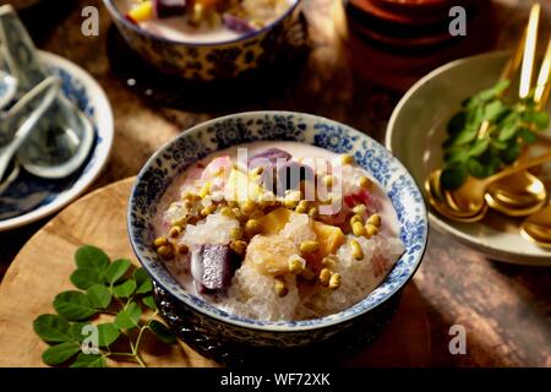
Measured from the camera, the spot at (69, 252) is 622 millimetres away.
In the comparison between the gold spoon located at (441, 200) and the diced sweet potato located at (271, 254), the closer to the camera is the diced sweet potato.
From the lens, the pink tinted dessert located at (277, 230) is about 553 millimetres away.
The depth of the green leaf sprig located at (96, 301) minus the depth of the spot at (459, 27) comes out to -128 millimetres.
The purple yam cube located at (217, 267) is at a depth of 537 millimetres.
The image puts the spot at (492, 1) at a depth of 780 millimetres.
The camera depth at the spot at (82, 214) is 637 millimetres.
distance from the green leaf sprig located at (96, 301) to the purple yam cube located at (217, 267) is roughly 89 millimetres
